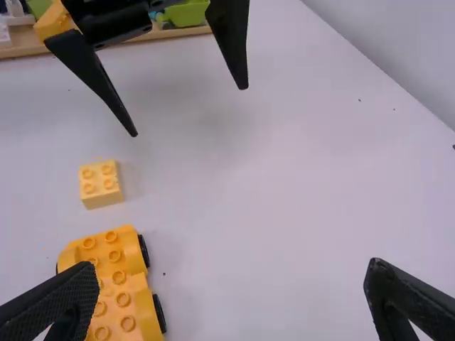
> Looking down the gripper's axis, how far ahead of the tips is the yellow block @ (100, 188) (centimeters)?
13.9
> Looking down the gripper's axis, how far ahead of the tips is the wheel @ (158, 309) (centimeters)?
6.2
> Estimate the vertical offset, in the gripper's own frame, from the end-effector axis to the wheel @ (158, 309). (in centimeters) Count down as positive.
9.7
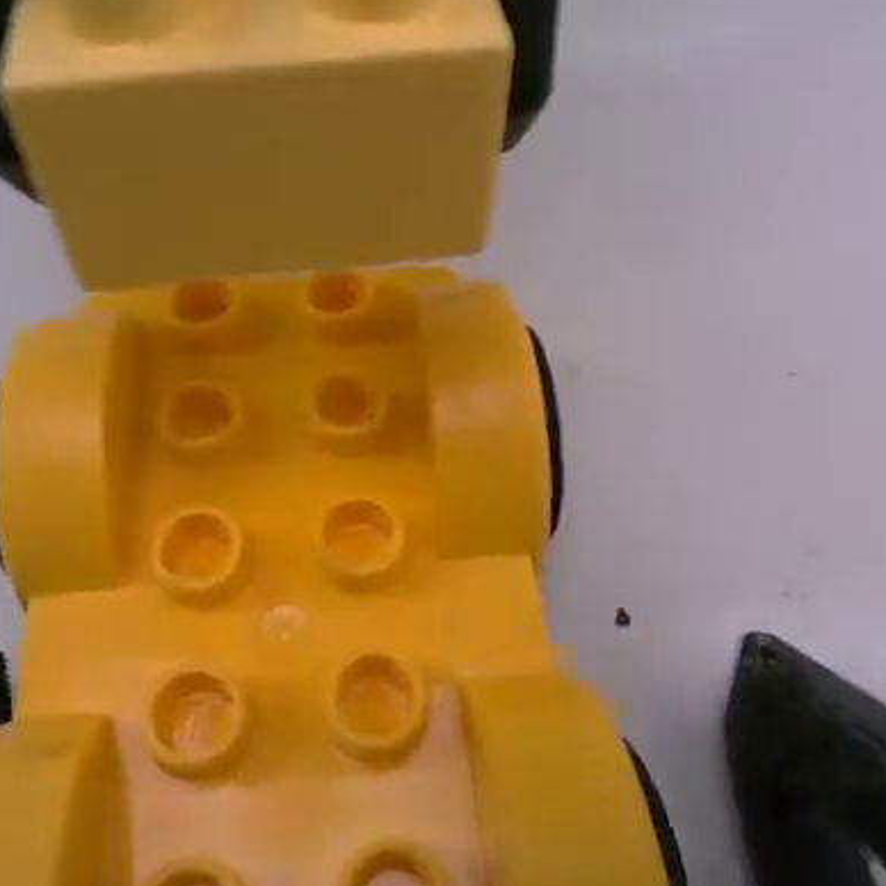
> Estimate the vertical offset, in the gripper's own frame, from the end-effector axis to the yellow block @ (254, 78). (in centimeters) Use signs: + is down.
-6.4
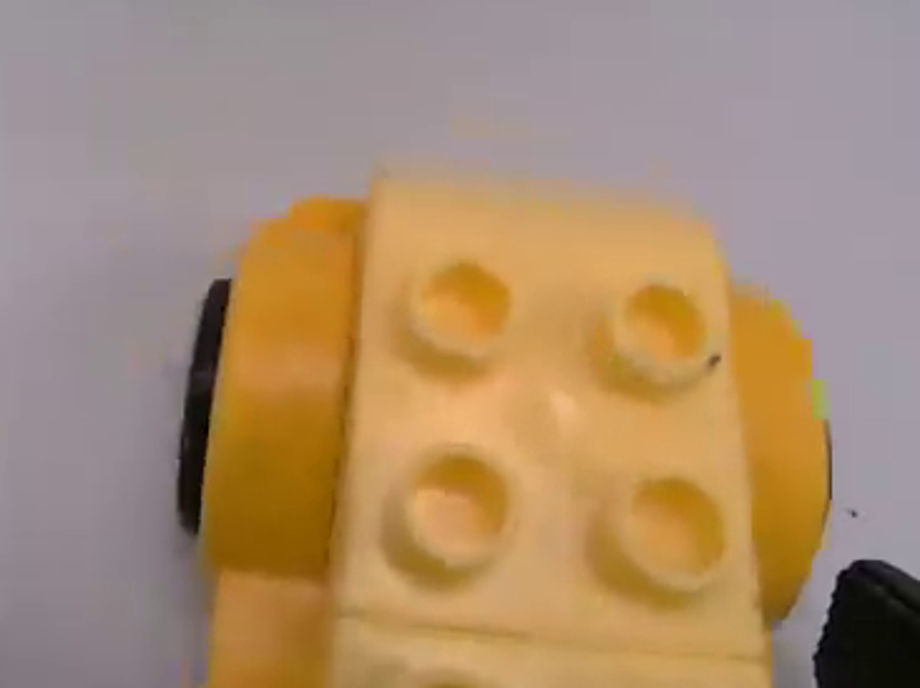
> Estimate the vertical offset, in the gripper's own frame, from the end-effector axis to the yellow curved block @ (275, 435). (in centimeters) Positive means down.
-2.3
